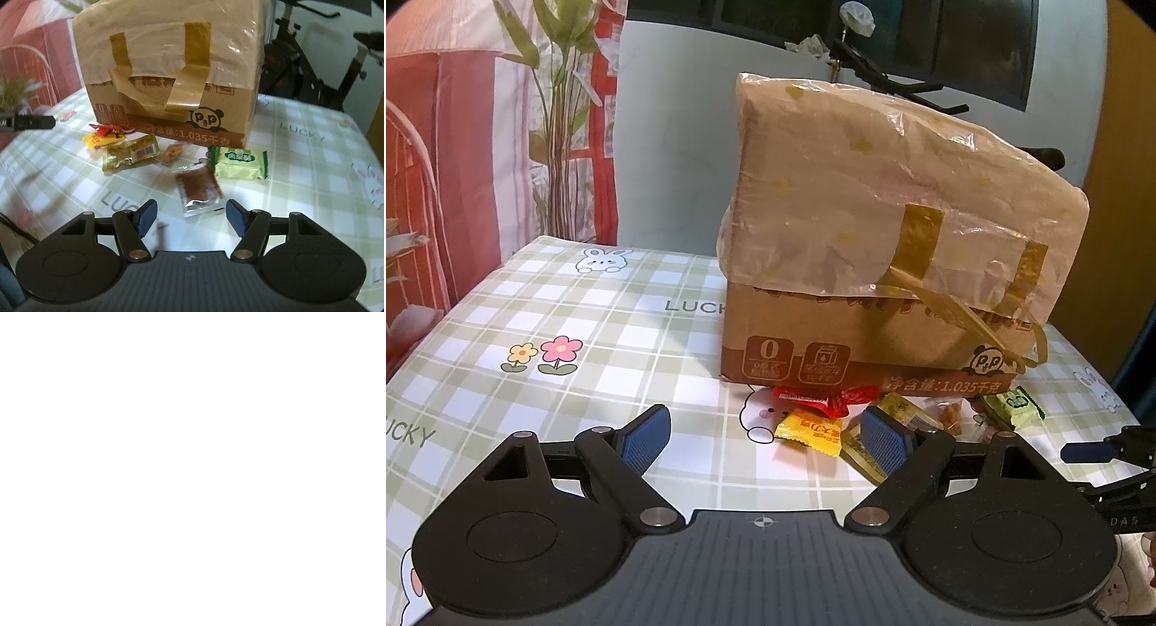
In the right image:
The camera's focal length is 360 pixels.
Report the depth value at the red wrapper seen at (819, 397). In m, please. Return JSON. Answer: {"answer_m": 0.272}
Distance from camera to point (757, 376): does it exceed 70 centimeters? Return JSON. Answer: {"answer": false}
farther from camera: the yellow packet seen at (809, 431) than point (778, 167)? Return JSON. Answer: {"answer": true}
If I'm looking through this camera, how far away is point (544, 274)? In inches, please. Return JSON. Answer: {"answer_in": 15.5}
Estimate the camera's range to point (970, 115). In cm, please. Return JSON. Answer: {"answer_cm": 107.2}
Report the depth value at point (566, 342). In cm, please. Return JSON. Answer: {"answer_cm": 30.1}
